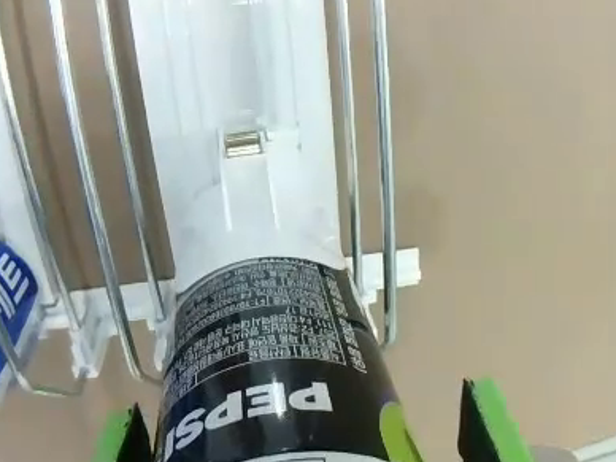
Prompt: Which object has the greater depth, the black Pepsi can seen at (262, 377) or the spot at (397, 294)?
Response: spot at (397, 294)

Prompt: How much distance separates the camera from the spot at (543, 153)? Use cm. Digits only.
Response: 22.6

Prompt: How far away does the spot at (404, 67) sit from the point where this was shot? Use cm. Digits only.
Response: 20.4

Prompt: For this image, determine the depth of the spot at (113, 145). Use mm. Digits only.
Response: 200

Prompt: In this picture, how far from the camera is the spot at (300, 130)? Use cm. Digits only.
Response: 20.4

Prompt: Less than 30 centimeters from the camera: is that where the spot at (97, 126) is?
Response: yes

